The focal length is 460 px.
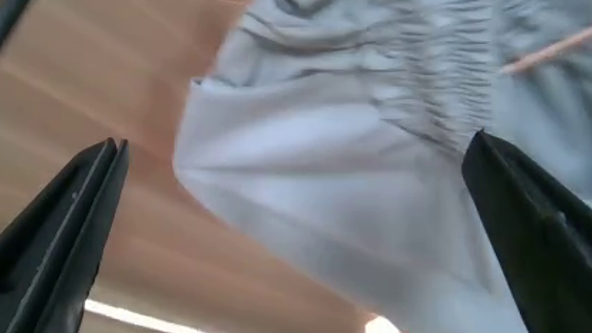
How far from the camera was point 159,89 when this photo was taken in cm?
74.3

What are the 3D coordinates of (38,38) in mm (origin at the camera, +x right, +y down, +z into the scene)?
(-360, -179, 621)

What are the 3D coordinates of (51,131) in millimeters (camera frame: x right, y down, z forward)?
(-355, -52, 645)

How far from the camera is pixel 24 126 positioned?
2.042 ft

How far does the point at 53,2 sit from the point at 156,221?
374mm

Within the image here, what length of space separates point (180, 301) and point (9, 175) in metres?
0.371

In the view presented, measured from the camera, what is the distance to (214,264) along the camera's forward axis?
0.864m

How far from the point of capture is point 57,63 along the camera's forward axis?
2.089 ft

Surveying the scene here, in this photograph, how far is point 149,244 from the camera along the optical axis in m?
0.777

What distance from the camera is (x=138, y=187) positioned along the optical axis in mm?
746

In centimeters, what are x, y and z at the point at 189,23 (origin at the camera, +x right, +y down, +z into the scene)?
(-17.8, -23.8, 75.8)

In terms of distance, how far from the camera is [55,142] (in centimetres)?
65.2

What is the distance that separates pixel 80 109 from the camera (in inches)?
26.28

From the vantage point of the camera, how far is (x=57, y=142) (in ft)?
2.145
